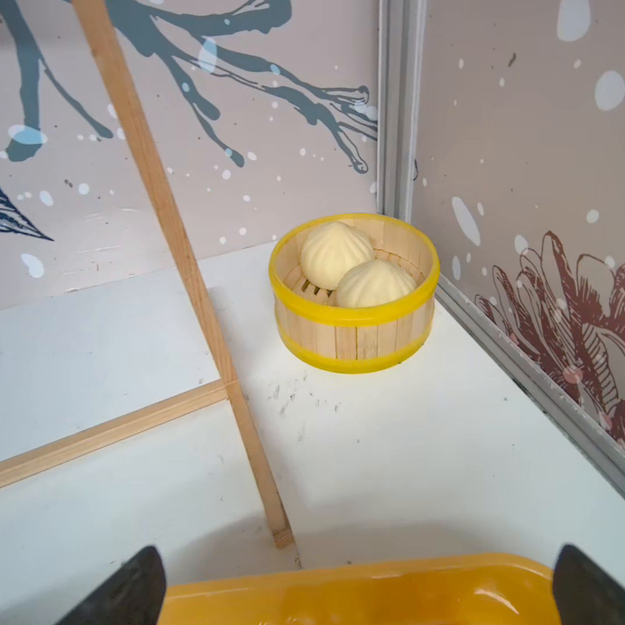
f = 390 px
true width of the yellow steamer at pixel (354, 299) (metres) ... 0.137
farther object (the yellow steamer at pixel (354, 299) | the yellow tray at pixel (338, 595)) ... yellow steamer
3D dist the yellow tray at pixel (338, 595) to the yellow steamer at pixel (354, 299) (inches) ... 8.2
